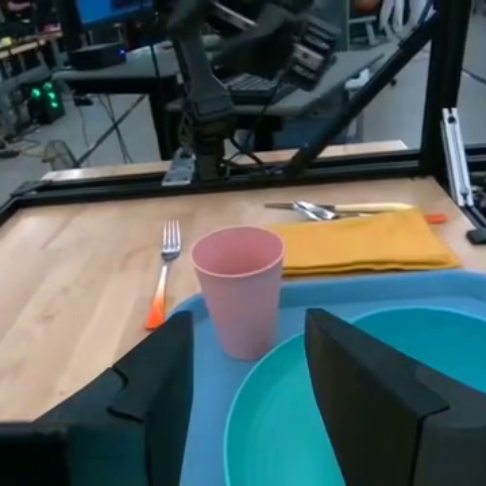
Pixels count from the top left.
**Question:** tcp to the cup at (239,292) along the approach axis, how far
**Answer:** approx. 233 millimetres

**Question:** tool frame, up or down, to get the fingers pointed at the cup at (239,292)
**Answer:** down

